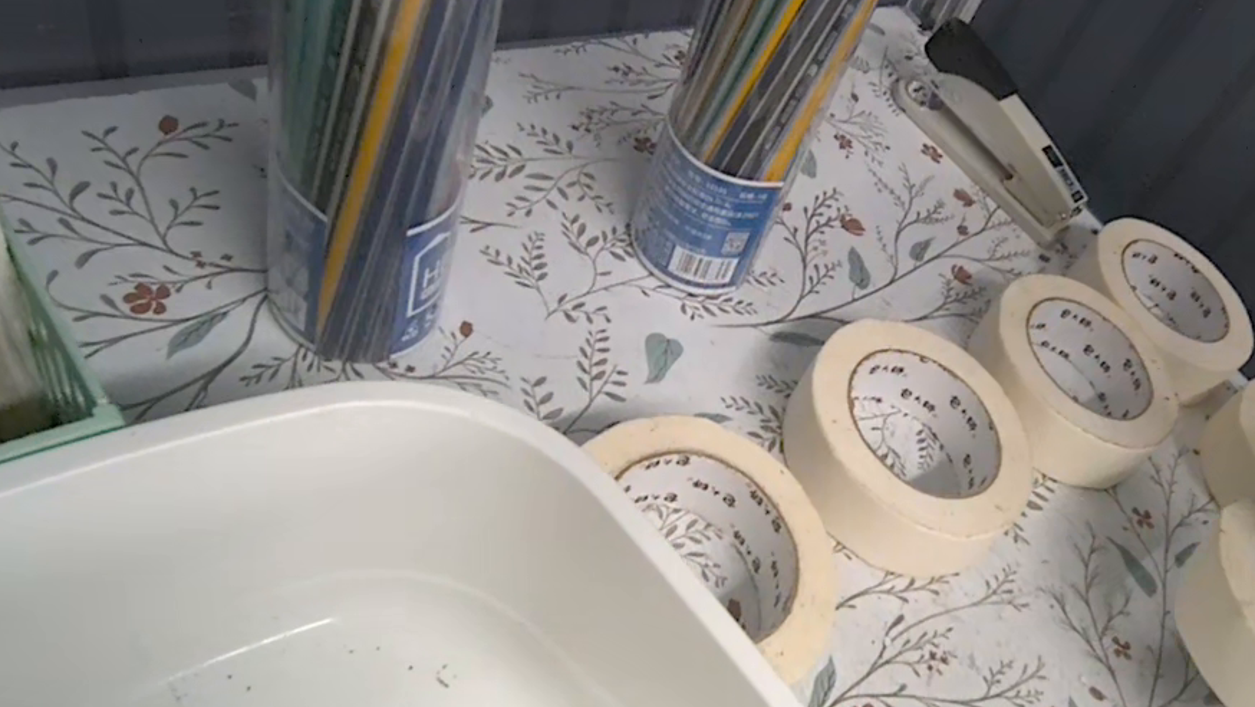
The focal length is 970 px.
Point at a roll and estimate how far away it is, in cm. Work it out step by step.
Pixel: (720, 495)
Edge pixels: (651, 418), (830, 627)
Size in pixels = √((830 − 651)² + (627 − 418)²) = 275 px
Actual size ≈ 10.4 cm
Depth = focal length × actual size ÷ size in pixels = 970 × 10.4 ÷ 275 = 36.7 cm
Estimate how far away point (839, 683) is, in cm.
39.1
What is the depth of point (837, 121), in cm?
62.3
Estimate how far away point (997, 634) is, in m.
0.438
